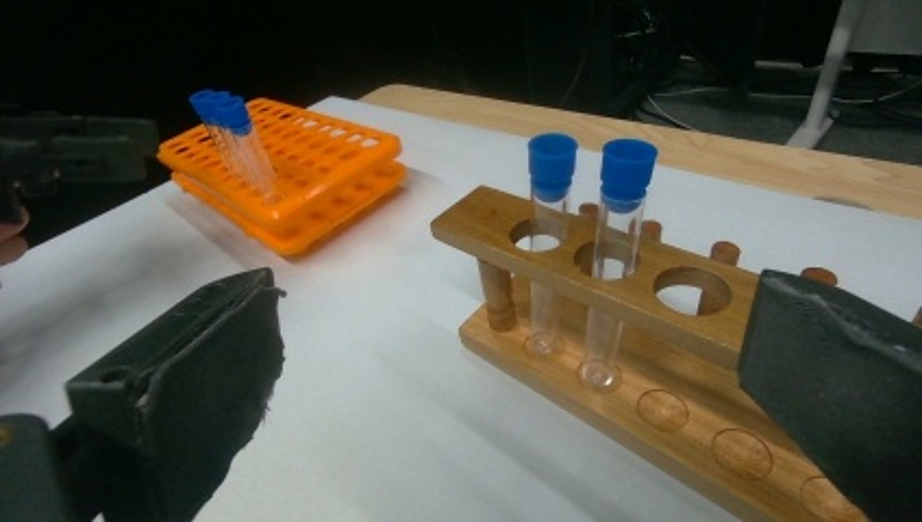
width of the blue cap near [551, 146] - 1.4 cm.
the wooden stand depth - 19.3 cm.
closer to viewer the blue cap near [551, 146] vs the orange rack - The blue cap.
